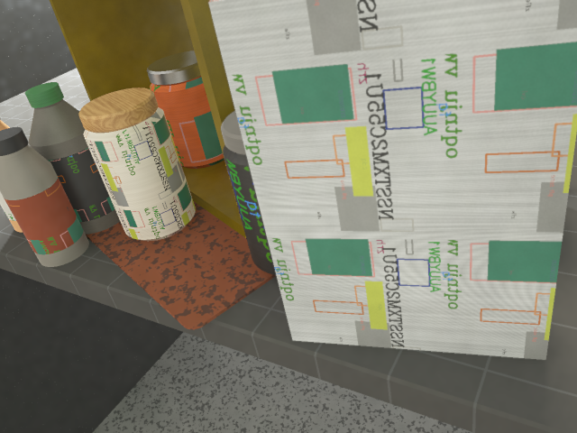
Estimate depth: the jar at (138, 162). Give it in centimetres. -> 44.0 cm.
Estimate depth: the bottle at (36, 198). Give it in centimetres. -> 45.0 cm.
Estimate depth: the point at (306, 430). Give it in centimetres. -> 124.3 cm.
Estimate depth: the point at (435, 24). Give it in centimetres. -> 21.6 cm.
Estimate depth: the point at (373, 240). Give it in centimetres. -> 28.8 cm.
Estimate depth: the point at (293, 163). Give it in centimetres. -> 27.2 cm.
